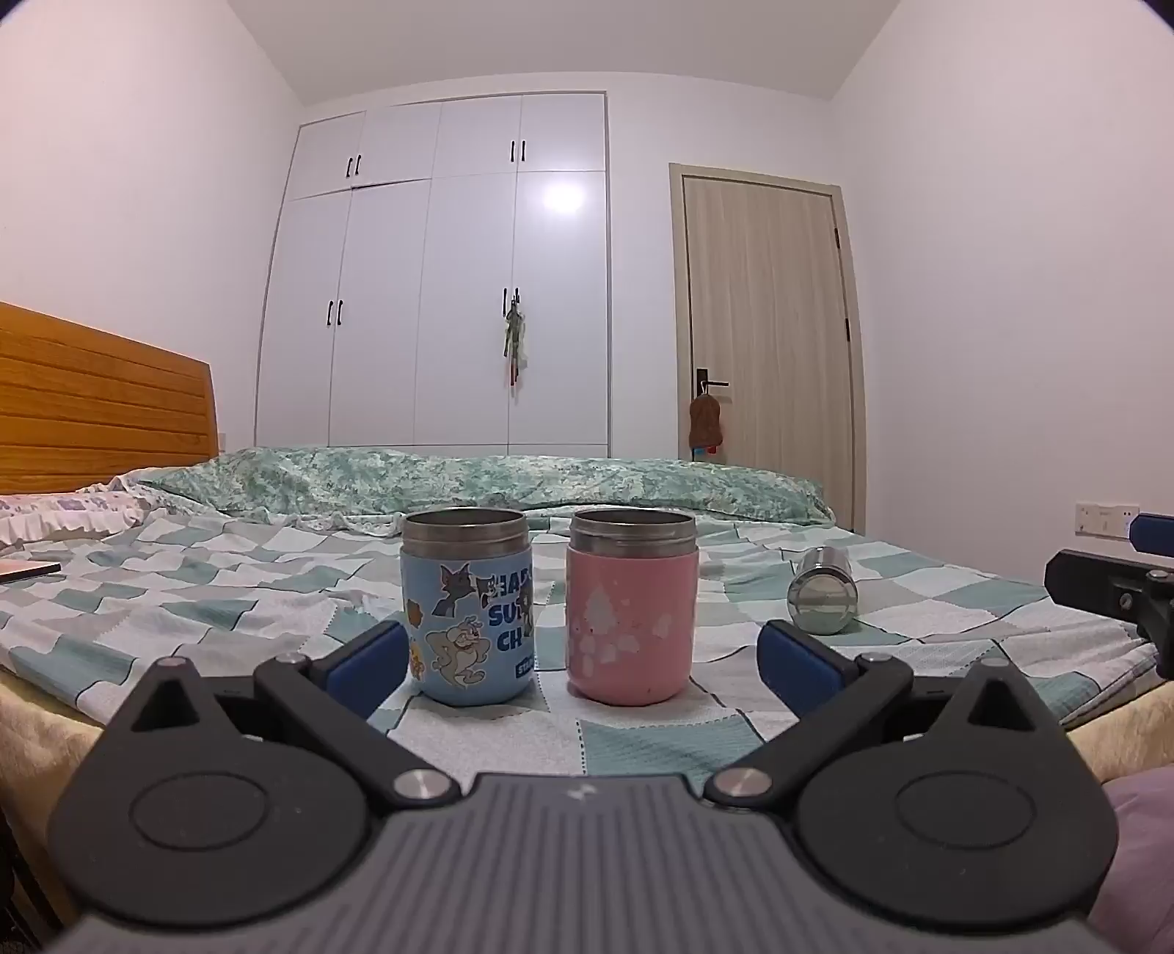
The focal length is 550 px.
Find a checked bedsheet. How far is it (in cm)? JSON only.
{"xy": [646, 742], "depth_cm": 24.3}
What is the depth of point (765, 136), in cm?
233.6
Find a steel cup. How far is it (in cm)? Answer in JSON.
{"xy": [822, 591], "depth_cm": 43.4}
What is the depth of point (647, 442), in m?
2.350
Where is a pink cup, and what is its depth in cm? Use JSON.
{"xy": [632, 606], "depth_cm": 30.7}
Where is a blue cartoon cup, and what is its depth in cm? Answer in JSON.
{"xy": [468, 606], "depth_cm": 29.7}
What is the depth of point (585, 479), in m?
1.197
